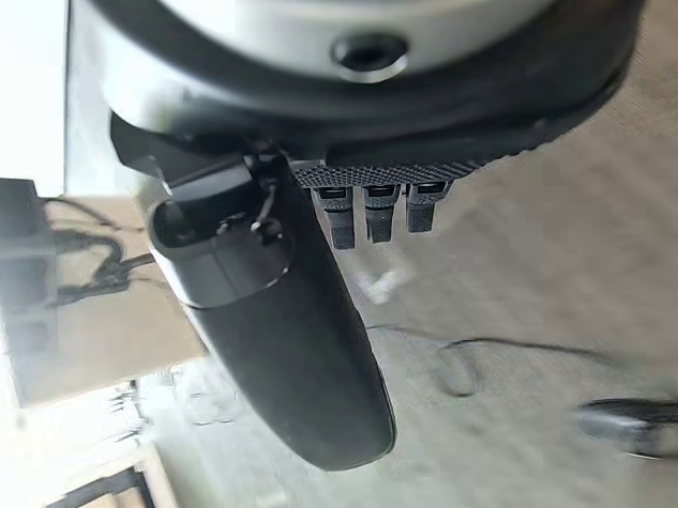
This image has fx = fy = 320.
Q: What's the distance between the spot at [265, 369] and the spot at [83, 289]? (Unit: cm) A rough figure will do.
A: Between the spot at [265, 369] and the spot at [83, 289], the distance is 139cm.
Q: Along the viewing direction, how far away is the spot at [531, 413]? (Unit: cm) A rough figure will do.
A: Looking through the camera, the spot at [531, 413] is about 60cm away.
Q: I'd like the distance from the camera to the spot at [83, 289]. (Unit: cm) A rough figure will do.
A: The spot at [83, 289] has a depth from the camera of 113cm.
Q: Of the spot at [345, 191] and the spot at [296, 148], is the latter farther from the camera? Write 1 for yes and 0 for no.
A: 0
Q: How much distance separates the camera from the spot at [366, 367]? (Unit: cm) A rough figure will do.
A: The picture puts the spot at [366, 367] at a depth of 8cm.
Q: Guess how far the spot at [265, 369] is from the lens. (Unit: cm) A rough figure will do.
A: The z-distance from the camera to the spot at [265, 369] is 7cm.
